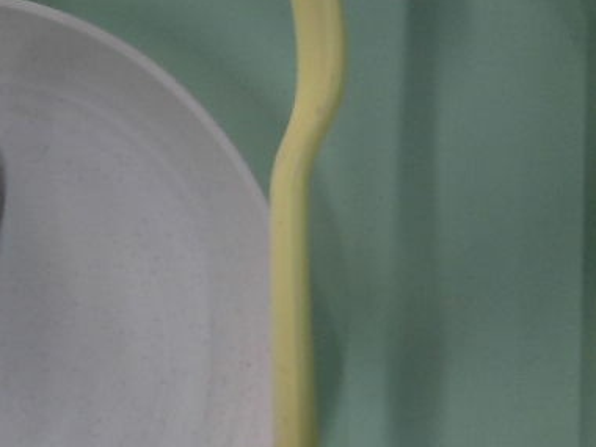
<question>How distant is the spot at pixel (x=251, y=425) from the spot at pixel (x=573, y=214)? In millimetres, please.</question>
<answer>109 mm</answer>
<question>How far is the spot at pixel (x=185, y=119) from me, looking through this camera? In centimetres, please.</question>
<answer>20.4 cm</answer>
